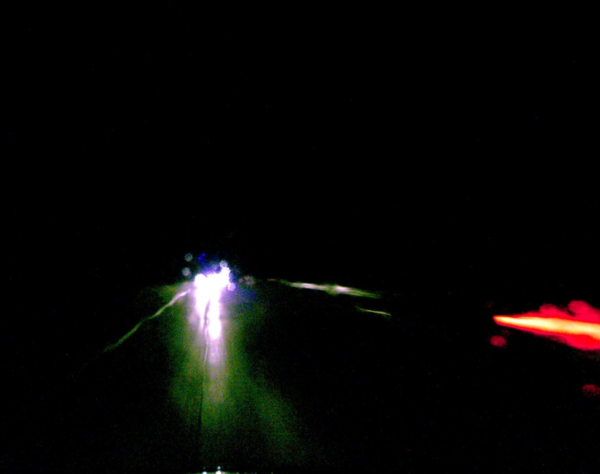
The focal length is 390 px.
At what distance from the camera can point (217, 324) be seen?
454 inches

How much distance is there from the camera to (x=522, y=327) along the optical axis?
441 cm

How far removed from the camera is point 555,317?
415 centimetres

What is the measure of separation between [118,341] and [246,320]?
4.90 metres

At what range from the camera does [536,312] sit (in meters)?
4.41

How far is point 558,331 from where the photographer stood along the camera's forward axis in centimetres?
412

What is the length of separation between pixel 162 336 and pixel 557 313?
26.6 ft

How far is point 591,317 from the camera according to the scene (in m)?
3.90

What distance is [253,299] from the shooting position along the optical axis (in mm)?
21220

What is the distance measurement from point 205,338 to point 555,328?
273 inches

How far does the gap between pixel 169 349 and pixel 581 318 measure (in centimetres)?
669

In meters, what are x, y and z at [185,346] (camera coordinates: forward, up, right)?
(8.12, -2.39, -2.70)

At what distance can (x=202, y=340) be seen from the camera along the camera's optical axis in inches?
347

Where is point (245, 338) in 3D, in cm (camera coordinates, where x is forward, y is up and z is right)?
(921, -243, -152)

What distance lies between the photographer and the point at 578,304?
13.5 ft

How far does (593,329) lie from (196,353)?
596 centimetres

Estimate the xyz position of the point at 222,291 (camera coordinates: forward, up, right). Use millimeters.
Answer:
(31013, -4254, -6960)
